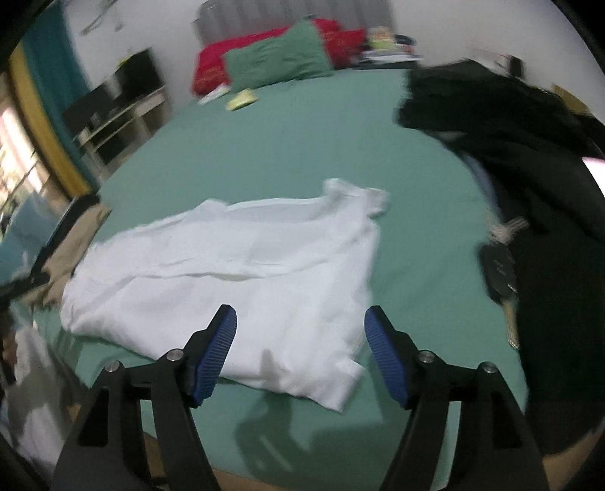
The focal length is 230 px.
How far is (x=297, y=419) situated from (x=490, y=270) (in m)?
0.230

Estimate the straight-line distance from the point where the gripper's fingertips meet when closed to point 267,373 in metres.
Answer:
0.077

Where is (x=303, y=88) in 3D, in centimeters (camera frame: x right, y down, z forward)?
(1.1, -60.8, 72.3)

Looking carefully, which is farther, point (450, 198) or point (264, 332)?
point (450, 198)

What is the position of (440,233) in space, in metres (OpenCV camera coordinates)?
(0.158, -0.019, 0.227)

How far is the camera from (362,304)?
0.192 metres

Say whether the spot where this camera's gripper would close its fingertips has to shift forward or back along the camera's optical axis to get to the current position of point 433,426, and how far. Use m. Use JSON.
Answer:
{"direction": "back", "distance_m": 0.088}

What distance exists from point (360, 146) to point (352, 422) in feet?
1.303

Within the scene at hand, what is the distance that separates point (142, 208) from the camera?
440 mm

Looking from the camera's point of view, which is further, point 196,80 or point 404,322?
point 196,80

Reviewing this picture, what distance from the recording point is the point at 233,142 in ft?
1.687

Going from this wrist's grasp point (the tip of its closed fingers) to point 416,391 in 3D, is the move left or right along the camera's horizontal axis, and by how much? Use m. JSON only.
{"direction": "right", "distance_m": 0.037}

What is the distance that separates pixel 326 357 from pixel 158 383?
0.437 ft

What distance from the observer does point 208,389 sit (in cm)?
7.1

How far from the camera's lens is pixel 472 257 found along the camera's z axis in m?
0.199

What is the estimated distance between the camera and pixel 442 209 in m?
0.246

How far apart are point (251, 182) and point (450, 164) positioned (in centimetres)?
32.9

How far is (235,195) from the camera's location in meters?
0.360

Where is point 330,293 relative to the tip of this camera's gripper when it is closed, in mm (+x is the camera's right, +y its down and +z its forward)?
(25, 1, 69)

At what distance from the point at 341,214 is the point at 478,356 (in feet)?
0.689

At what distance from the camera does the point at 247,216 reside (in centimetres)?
29.0

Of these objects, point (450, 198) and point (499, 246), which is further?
point (450, 198)

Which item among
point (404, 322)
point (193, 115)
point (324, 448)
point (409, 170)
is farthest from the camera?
point (193, 115)

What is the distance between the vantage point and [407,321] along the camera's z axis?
0.183 metres

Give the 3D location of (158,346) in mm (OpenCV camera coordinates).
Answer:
(-138, 95, 183)

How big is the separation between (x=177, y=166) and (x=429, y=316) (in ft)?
2.019

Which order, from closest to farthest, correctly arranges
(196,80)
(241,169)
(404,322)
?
(404,322), (241,169), (196,80)
